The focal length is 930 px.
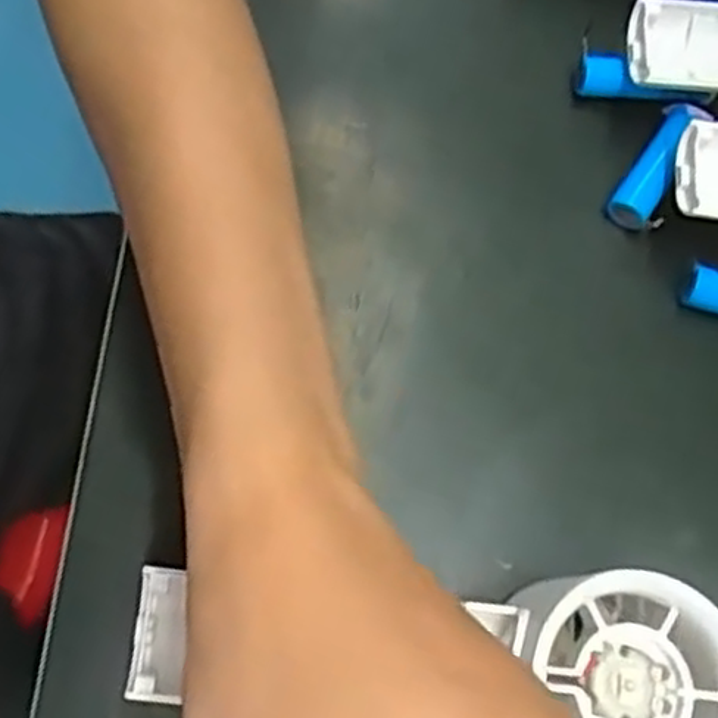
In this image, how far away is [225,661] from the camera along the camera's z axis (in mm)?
179

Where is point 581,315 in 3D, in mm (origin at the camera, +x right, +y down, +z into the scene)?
(77, -16, 334)

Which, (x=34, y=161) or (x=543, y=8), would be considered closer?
(x=543, y=8)

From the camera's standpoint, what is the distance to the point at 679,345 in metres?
0.338

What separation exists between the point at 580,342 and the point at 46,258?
0.305 m

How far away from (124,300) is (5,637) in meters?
0.287

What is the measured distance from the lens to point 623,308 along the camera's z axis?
33.5 cm

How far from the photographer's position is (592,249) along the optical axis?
13.24 inches

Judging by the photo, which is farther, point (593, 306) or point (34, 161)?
point (34, 161)

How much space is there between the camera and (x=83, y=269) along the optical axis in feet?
1.648

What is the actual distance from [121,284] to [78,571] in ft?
0.308

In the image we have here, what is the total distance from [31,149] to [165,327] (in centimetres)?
100.5

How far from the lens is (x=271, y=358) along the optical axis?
0.702 ft

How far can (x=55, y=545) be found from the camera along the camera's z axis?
593 mm

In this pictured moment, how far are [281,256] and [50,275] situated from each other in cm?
30.5

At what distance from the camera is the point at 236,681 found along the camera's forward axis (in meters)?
0.176

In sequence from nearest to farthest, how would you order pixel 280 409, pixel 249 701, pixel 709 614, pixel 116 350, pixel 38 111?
pixel 249 701 < pixel 280 409 < pixel 709 614 < pixel 116 350 < pixel 38 111

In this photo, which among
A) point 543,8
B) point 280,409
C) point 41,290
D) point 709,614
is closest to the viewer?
point 280,409

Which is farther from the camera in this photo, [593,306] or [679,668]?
[593,306]

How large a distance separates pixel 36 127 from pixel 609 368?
963mm

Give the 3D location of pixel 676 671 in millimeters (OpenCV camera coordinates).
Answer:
(81, 80, 257)

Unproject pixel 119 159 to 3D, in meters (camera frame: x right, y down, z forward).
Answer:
(-0.068, -0.057, 0.259)

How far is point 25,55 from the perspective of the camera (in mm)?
1060
